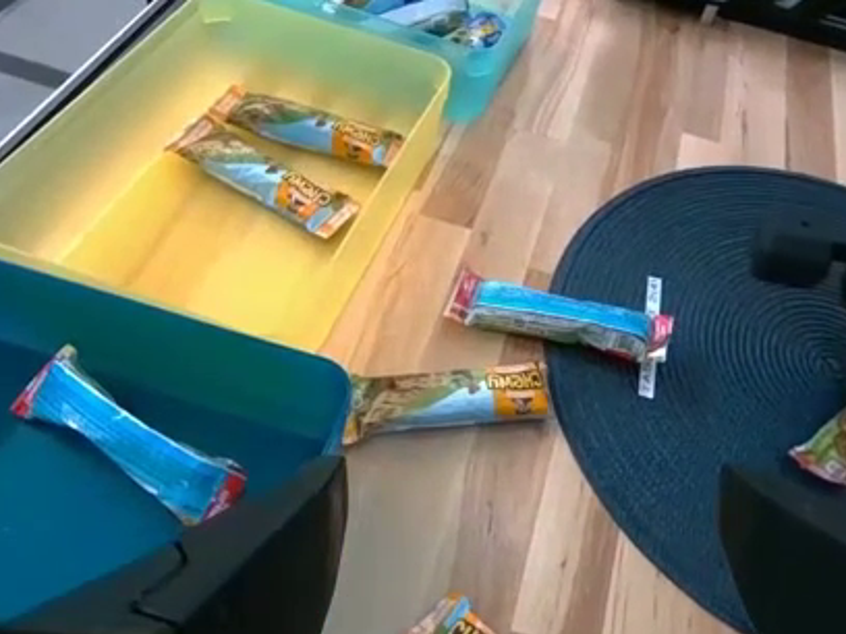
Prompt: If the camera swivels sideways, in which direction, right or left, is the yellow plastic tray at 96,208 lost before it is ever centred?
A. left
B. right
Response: B

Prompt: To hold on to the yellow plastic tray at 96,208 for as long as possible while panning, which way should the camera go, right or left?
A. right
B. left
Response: B

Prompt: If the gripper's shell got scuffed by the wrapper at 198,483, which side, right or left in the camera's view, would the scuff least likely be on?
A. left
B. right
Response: B

